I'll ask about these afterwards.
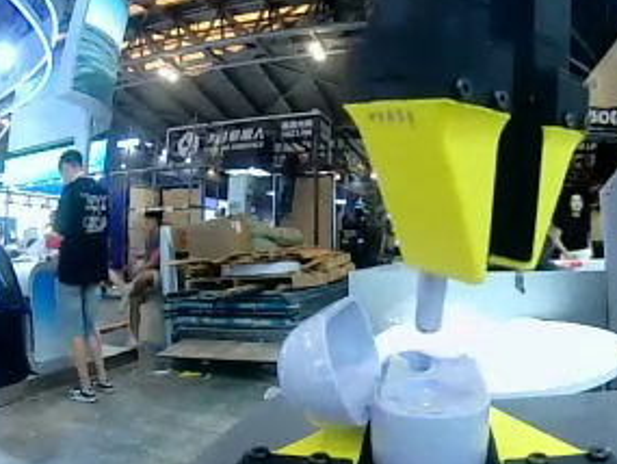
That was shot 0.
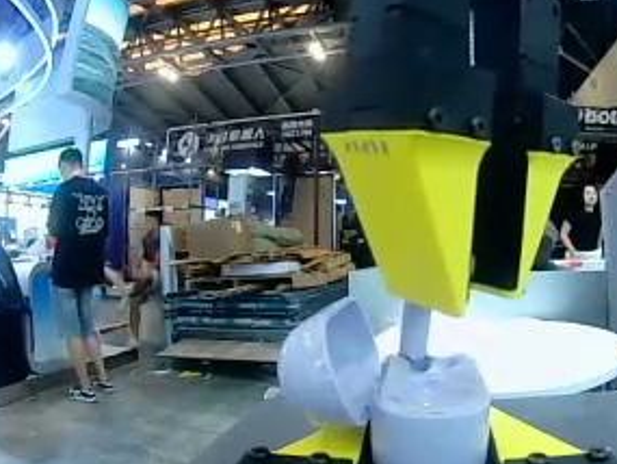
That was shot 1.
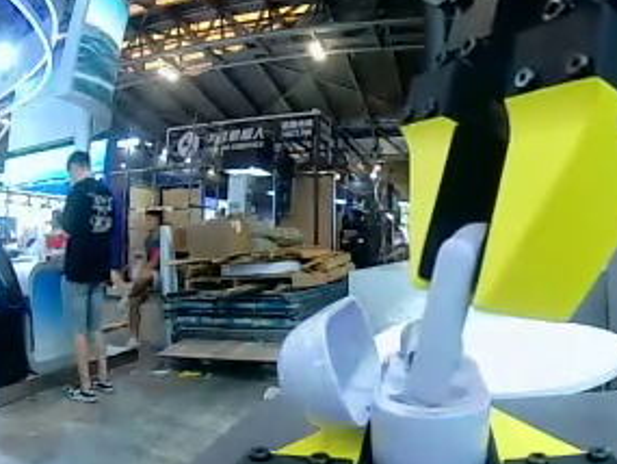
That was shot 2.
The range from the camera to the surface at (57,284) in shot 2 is 266.7 centimeters.
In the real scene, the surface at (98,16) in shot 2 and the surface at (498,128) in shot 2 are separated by 366.7 centimeters, point to point.
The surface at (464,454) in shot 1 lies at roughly 7.9 centimeters from the camera.
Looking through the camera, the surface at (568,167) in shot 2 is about 5.4 centimeters away.
